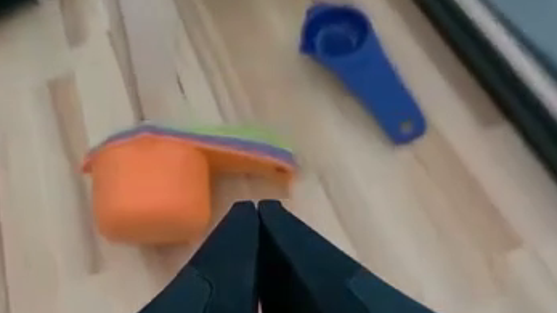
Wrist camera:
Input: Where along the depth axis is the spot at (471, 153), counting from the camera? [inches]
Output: It's roughly 14.7 in from the lens.
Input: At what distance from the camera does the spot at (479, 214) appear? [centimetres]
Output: Estimated at 35.6 cm.
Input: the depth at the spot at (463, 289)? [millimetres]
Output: It's about 337 mm away.
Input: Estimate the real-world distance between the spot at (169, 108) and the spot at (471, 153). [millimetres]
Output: roughly 233 mm
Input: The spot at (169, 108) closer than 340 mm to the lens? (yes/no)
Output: no
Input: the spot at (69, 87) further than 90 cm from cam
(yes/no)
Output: no
